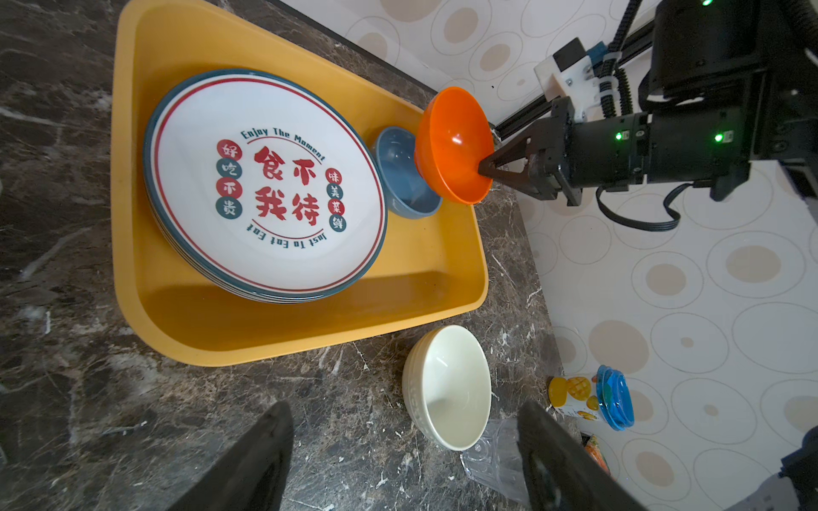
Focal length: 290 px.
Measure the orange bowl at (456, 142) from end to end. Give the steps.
Physical size ≈ 11.4 cm
Edges: (451, 200), (457, 87)
Apparent size = √((457 - 451)² + (200 - 87)²) = 113 px
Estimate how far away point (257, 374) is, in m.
0.239
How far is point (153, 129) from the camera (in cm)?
19.4
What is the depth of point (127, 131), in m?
0.162
